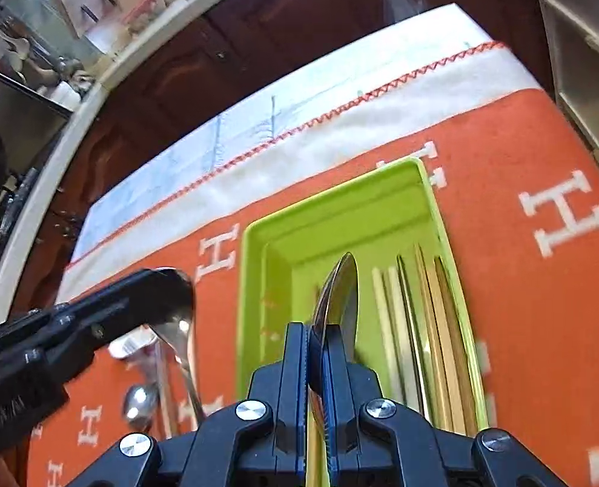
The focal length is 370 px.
Depth-wise, of point (501,298) and point (344,71), the nearer is point (501,298).
In this image, the depth of point (272,171) is roughly 13.5in.
The distance from the camera to point (515,357) is 6.2in.
The Euclidean distance from point (411,151) to point (100,76) measures 43.5in.
